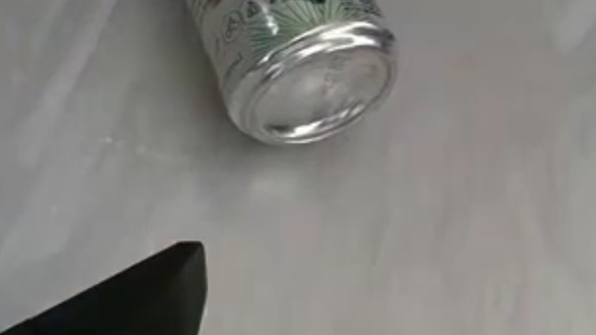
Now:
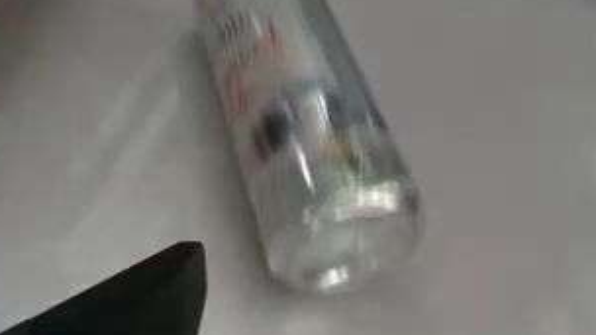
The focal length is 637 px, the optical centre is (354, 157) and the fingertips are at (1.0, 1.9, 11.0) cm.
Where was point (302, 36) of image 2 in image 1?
out of view
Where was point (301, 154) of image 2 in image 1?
out of view
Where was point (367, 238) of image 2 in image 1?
[337, 81]
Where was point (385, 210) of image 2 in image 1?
[356, 47]
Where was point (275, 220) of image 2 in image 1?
[233, 67]
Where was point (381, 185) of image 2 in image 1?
[351, 22]
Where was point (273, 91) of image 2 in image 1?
out of view
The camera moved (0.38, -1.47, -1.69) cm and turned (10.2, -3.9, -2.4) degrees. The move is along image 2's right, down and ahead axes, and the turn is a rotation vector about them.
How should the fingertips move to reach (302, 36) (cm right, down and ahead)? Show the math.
Match in image 1: out of view, so can't triangulate
Estimated depth ≈ 23.6 cm
Right of the camera = (x - centre x) * depth / focal length = (302 - 354) * 23.6 / 637 = -1.9 cm
Down from the camera = (y - centre y) * depth / focal length = (36 - 157) * 23.6 / 637 = -4.5 cm
Offset = (right, down, depth) - fingertips = (-1.9, -4.5, 23.6) - (1.0, 1.9, 11.0) = (-2.9, -6.4, 12.6) cm
Between the fingers? no
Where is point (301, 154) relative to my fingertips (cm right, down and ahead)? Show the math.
Match in image 1: out of view, so can't triangulate
Estimated depth ≈ 20.8 cm
Right of the camera = (x - centre x) * depth / focal length = (301 - 354) * 20.8 / 637 = -1.7 cm
Down from the camera = (y - centre y) * depth / focal length = (154 - 157) * 20.8 / 637 = -0.1 cm
Offset = (right, down, depth) - fingertips = (-1.7, -0.1, 20.8) - (1.0, 1.9, 11.0) = (-2.7, -2.0, 9.8) cm
Between the fingers? no
